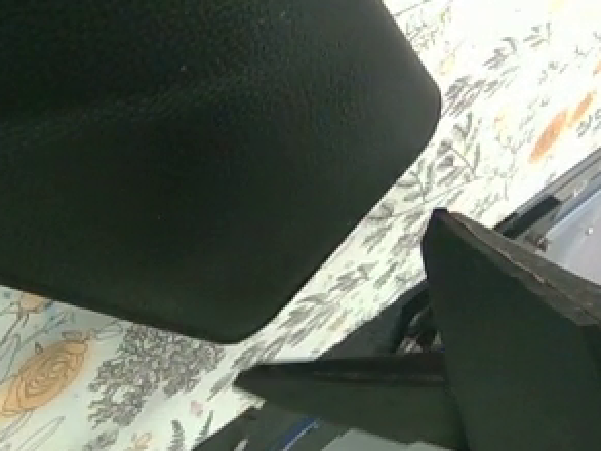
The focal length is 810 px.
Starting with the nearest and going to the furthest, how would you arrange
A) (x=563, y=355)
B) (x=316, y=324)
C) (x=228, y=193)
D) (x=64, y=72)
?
(x=563, y=355) < (x=64, y=72) < (x=228, y=193) < (x=316, y=324)

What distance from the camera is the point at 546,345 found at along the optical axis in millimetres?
106

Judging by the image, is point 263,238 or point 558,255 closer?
point 263,238

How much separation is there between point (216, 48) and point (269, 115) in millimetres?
32

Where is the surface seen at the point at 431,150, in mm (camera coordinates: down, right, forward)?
(-34, 57, 363)

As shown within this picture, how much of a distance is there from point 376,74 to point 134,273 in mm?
89

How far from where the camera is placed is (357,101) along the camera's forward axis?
22.8 centimetres

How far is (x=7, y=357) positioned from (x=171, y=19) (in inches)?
4.33

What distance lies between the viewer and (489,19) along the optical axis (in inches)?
12.82

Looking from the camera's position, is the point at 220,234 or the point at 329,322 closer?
the point at 220,234

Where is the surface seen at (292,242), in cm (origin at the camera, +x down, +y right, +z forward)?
(0.5, -0.3, 25.1)

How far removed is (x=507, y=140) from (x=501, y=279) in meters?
0.341

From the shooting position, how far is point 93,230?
0.173 meters

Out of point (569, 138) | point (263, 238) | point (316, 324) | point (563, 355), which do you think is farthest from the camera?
point (569, 138)

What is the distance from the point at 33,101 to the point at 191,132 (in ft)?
0.147

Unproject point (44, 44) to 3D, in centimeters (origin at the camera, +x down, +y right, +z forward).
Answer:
(-3.1, -4.4, 13.3)

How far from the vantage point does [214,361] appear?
1.055 ft

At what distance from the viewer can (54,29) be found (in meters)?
0.133

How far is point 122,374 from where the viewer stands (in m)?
0.269

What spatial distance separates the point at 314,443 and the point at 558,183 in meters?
0.259

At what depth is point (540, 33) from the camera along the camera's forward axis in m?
0.381

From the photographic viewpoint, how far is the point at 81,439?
0.274 m

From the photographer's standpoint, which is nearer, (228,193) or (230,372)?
(228,193)
